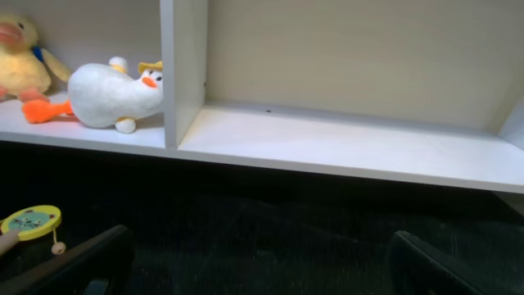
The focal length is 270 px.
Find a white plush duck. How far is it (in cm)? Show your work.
Location: (113, 99)
Edge pixels: (90, 126), (96, 64)
Size in pixels = sqrt((96 - 90)^2 + (126 - 64)^2) = 62 px
Actual size ≈ 7.3 cm
Distance from the camera = focal length * actual size / size in pixels = 270 * 7.3 / 62 = 31.8 cm
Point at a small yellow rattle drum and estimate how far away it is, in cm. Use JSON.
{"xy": [35, 220], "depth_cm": 28.5}
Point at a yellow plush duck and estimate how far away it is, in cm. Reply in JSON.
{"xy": [24, 74], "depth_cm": 34.9}
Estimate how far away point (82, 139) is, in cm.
29.7
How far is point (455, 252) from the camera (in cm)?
32.1
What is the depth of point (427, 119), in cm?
50.8
